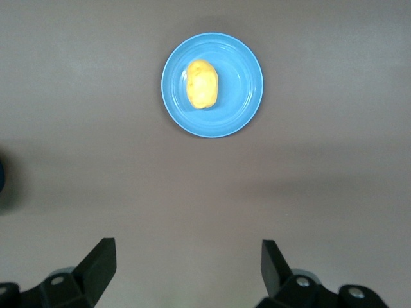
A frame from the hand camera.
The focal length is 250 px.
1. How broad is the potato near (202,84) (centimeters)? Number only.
5.9
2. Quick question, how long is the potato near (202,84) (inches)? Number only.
3.5
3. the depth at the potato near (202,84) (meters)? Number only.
0.458
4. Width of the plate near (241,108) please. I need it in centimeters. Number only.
20.4
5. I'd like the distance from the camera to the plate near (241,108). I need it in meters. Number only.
0.511
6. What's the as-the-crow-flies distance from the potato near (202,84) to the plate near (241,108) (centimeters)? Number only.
10.1
